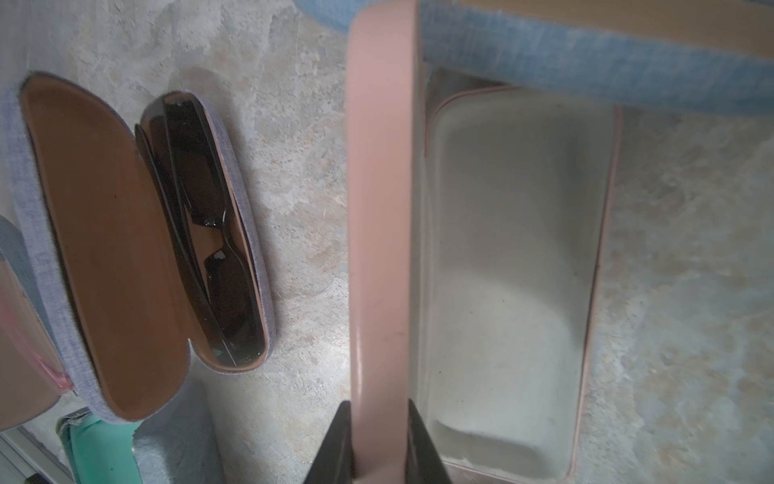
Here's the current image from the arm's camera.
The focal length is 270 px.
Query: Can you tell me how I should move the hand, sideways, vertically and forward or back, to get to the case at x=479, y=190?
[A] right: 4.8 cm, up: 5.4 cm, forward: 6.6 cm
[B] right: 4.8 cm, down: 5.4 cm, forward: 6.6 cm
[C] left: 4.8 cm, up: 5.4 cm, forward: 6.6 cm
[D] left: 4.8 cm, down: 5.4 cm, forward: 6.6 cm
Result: A
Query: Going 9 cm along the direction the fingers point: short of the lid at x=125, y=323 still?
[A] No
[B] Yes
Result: A
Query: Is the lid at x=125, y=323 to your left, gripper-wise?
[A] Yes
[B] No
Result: A
